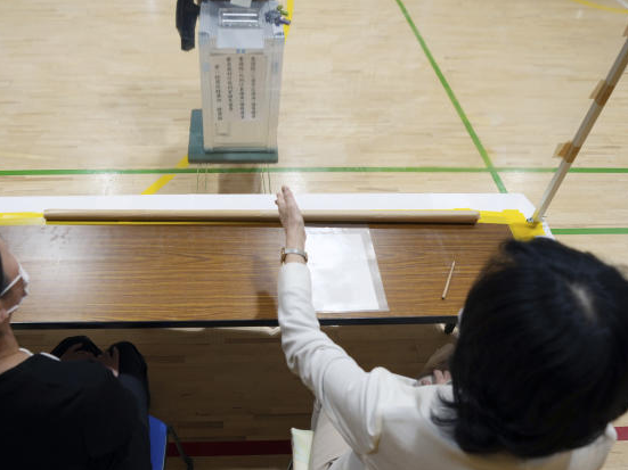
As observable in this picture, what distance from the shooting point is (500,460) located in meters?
0.76

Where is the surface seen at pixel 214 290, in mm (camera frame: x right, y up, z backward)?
(-312, -175, -1523)

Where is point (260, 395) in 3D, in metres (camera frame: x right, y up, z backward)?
(-0.22, -0.66, -2.00)

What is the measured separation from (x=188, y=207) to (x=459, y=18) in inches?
137

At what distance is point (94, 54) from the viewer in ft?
11.6

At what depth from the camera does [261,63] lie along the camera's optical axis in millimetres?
2309

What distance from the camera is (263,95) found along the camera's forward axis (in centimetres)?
247

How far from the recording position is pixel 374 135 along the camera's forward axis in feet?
10.9

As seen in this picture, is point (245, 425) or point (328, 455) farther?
point (245, 425)

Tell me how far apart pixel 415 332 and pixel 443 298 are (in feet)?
2.46

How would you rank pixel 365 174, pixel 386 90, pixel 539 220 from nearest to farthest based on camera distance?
pixel 539 220, pixel 365 174, pixel 386 90

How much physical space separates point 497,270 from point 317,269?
3.04ft

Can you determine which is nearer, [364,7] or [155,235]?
[155,235]

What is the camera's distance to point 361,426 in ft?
2.82

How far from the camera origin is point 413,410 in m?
0.83

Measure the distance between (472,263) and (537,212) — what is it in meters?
0.41

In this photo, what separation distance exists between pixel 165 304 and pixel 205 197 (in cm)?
52

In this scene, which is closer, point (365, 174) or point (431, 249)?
point (431, 249)

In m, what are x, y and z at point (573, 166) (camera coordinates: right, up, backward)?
(1.56, 0.41, -3.34)

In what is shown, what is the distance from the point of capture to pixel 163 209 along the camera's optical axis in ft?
5.59

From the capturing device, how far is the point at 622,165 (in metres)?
3.40

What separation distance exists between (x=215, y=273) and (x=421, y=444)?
931 mm

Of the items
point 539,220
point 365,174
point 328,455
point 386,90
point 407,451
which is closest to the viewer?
point 407,451
